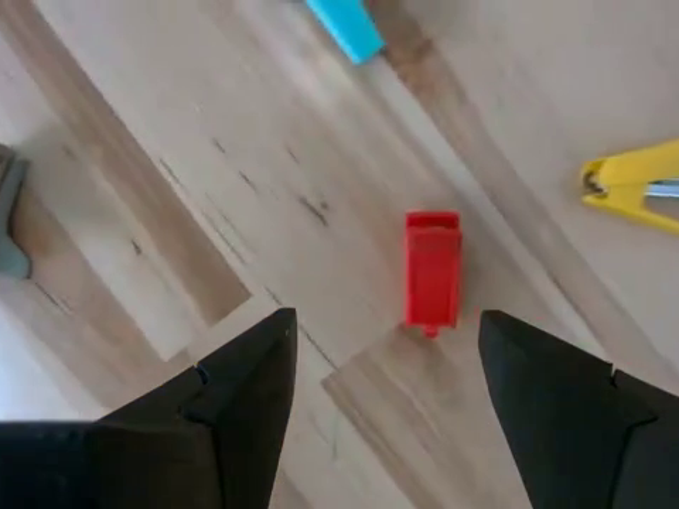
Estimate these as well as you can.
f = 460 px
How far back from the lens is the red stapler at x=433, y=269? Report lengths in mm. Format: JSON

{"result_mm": 146}

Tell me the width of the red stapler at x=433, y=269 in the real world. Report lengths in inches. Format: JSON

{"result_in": 0.7}

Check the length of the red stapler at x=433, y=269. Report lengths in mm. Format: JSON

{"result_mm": 43}

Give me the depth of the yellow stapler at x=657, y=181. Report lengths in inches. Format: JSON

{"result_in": 5.5}

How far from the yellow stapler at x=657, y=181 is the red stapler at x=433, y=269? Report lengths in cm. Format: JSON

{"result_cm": 7.3}

